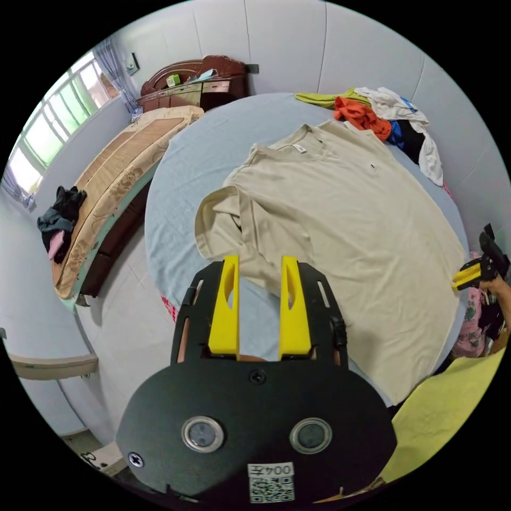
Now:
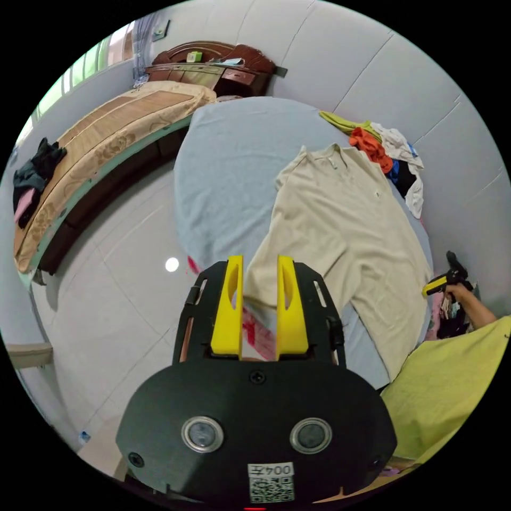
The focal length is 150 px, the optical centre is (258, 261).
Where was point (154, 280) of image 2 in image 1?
hidden
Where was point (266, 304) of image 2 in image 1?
hidden
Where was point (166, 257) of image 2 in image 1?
hidden
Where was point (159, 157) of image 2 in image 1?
hidden
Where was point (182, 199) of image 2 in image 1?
[148, 234]
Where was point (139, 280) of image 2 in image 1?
hidden
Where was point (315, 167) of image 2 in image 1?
[274, 160]
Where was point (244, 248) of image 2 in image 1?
[186, 267]
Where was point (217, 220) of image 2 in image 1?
[169, 246]
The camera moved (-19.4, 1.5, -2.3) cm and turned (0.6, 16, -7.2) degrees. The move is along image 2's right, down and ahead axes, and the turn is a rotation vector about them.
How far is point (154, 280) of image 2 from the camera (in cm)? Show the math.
Same point in image 1: hidden, so can't triangulate
Depth ≈ 97.8 cm
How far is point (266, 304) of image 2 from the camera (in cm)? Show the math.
Same point in image 1: hidden, so can't triangulate
Depth ≈ 23.9 cm
